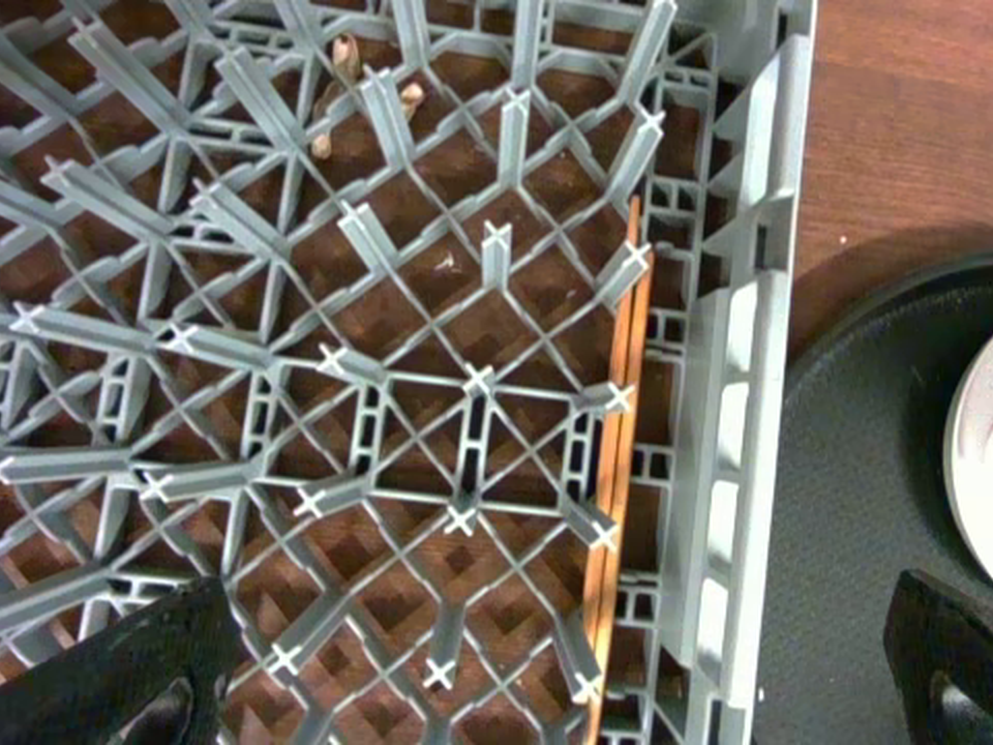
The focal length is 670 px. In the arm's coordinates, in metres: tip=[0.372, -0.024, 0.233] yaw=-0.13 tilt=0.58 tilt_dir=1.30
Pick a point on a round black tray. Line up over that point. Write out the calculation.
Round black tray: at (863, 520)
Where the gripper would land: (516, 498)
Gap right in the image ~ 0.181 m
Gap up in the image ~ -0.013 m
Image right, in the arm's axes = (cos(yaw), sin(yaw)) = (cos(-0.13), sin(-0.13)) = (0.992, -0.130)
Image up, in the arm's axes = (-sin(yaw), cos(yaw)) = (0.130, 0.992)
Move = gap right * image right + gap up * image up = 0.181 * (0.992, -0.130) + (-0.013) * (0.130, 0.992) = (0.178, -0.036) m
Target = tip + move = (0.372, -0.024) + (0.178, -0.036) = (0.550, -0.060) m
Length of the move = sqrt(0.178**2 + (-0.036)**2) = 0.182 m
Lined up already (within 0.02 m)? 0.182 >= 0.02, so no
